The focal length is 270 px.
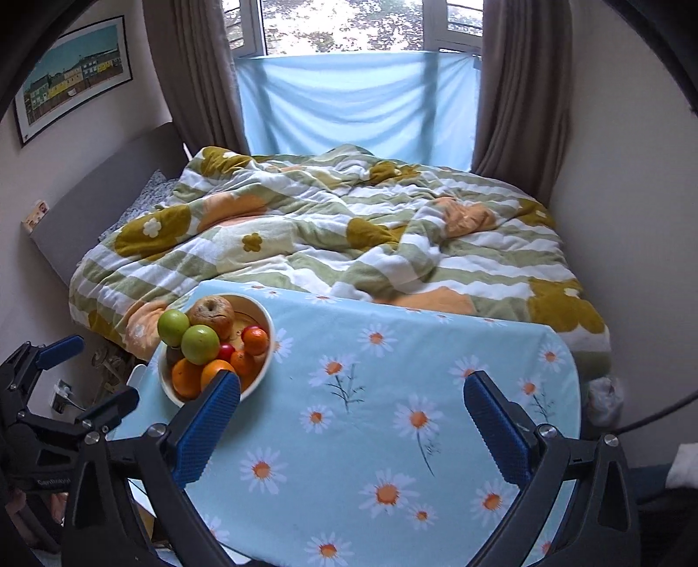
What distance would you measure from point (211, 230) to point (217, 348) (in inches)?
25.27

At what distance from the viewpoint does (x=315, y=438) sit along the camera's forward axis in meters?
0.297

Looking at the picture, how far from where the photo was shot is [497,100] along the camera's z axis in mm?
841

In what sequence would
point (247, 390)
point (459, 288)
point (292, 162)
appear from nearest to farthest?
1. point (247, 390)
2. point (459, 288)
3. point (292, 162)

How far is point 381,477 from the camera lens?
0.859 ft

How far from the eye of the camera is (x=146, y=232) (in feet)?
2.477

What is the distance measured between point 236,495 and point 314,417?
0.153m

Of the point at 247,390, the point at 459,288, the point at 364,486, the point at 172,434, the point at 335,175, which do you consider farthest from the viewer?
the point at 335,175

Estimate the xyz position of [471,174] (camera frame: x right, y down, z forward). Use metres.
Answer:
(0.582, -0.589, 1.083)

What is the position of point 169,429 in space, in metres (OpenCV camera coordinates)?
(-0.059, 0.043, 0.066)

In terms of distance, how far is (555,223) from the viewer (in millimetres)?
865

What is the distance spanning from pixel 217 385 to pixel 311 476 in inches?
9.66

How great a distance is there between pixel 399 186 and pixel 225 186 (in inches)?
27.22

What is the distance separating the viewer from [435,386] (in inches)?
13.04

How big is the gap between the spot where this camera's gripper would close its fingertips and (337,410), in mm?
219

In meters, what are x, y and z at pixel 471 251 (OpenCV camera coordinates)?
(0.380, -0.144, 0.767)

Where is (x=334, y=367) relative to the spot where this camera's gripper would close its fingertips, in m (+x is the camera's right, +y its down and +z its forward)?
(-0.022, 0.058, 0.229)

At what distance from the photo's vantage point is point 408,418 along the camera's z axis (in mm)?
307

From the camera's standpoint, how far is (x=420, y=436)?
291mm

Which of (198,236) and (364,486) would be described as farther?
(198,236)

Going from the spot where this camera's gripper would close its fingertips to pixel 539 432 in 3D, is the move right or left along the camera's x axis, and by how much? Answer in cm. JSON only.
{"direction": "right", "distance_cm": 6.1}

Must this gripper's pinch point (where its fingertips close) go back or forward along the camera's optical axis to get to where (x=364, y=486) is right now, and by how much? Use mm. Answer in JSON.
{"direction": "forward", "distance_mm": 126}

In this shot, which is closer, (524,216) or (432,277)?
(432,277)

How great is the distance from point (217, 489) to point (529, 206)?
127.6 centimetres

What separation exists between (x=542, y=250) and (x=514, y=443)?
875 mm

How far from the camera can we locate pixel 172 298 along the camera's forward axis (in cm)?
71.7

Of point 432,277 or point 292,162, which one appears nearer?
point 432,277
